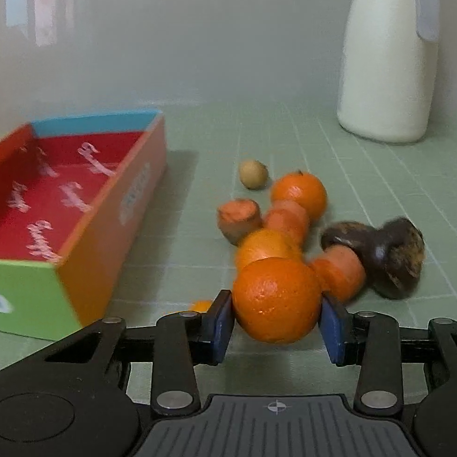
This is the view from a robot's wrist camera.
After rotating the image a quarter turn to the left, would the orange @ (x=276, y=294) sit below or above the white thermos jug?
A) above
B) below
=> B)
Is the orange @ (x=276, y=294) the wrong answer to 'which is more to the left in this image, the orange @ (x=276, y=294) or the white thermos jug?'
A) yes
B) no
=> B)
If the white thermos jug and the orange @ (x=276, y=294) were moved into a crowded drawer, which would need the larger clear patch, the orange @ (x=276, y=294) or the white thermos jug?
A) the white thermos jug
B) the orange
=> A)
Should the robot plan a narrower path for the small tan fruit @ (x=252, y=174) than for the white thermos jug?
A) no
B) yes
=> B)
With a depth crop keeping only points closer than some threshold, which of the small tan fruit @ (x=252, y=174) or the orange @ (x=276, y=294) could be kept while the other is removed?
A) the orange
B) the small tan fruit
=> A)
